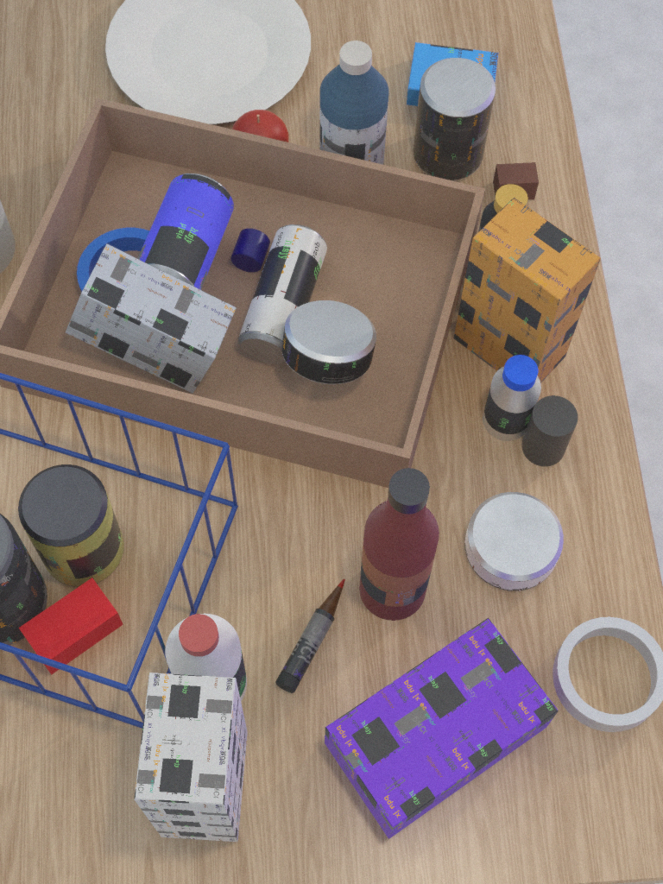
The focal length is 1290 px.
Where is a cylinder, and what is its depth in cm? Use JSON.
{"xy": [549, 431], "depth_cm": 115.1}
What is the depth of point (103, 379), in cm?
115.9
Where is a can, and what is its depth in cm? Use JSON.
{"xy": [72, 524], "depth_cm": 106.1}
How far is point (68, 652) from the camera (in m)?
1.104
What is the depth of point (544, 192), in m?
1.343
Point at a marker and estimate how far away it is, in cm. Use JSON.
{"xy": [309, 642], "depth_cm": 111.5}
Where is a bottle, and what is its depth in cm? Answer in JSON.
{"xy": [206, 649], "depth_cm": 97.7}
